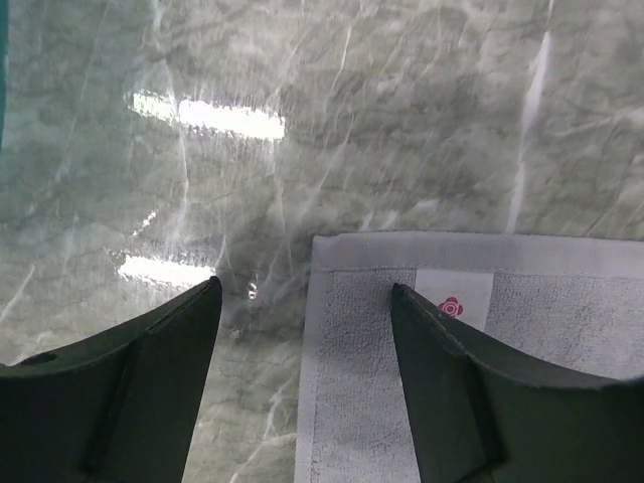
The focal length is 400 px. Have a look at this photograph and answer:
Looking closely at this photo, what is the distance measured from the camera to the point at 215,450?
17.4 centimetres

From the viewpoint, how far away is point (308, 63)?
0.438ft

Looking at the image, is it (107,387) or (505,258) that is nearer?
(107,387)

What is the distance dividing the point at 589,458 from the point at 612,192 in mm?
132

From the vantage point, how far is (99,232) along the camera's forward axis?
0.15m

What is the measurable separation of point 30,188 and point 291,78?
0.343 ft

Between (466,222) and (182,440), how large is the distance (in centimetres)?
11.9

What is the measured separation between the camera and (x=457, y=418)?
7.8 centimetres

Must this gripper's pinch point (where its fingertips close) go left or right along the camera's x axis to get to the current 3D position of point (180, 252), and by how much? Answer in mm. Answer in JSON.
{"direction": "left", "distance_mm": 48}

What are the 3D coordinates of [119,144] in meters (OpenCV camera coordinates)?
(-0.072, -0.036, 0.140)

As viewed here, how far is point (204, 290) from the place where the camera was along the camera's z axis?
0.436ft

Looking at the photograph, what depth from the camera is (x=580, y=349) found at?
160 millimetres

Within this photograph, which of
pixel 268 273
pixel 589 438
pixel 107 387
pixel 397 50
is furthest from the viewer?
pixel 268 273

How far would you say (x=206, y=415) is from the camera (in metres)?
0.17

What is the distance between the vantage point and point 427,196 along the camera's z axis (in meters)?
0.14

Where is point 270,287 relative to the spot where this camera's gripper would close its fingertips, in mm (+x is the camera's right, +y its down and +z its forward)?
(-14, -1, 5)

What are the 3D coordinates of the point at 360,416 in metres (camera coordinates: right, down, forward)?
(0.017, 0.074, 0.168)

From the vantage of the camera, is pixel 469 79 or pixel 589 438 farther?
pixel 469 79

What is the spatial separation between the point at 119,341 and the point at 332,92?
101 mm

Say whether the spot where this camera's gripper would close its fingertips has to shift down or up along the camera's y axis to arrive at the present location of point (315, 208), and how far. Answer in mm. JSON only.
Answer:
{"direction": "up", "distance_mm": 31}

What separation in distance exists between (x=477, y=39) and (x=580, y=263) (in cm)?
9.2

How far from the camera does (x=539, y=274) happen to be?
0.499 feet

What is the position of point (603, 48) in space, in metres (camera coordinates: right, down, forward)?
(0.096, -0.066, 0.132)

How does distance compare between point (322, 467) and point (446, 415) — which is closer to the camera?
point (446, 415)

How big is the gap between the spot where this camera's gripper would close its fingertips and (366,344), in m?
0.04

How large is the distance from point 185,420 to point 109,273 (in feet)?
0.23

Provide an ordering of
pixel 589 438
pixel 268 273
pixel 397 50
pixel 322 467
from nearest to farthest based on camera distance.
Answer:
1. pixel 589 438
2. pixel 397 50
3. pixel 268 273
4. pixel 322 467
